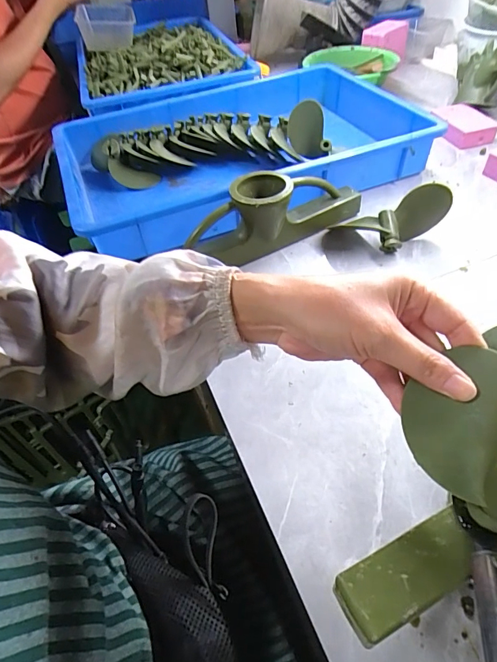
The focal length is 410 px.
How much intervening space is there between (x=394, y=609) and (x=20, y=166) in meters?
1.33

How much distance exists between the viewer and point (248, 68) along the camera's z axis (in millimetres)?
854

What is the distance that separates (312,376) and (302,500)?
12.6 centimetres

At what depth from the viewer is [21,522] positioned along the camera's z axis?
10.19 inches

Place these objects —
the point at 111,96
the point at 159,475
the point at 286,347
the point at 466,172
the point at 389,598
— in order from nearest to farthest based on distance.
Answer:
the point at 389,598 < the point at 286,347 < the point at 159,475 < the point at 466,172 < the point at 111,96

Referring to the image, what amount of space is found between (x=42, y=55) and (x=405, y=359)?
1338mm

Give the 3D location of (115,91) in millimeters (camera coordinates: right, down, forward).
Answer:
(-274, -496, 847)

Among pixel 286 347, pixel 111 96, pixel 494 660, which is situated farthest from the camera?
pixel 111 96

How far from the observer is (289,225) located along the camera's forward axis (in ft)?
1.81

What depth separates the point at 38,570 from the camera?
25.1 cm

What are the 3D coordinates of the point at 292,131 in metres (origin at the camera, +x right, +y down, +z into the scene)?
(0.073, -0.334, 0.684)

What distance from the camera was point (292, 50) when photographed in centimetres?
106.2

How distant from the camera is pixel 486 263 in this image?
1.709 feet

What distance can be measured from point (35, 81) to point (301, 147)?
84.2 centimetres

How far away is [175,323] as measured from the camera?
269 millimetres

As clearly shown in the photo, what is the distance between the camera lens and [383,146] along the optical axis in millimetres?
592

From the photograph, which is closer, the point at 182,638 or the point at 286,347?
the point at 286,347

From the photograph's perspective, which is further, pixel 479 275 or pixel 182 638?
pixel 479 275

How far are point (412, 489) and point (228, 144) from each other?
0.61 meters

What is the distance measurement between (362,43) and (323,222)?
628 millimetres

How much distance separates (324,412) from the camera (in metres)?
0.39

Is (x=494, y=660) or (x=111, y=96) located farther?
(x=111, y=96)

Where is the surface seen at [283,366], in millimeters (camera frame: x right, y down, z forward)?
(37, 37, 433)
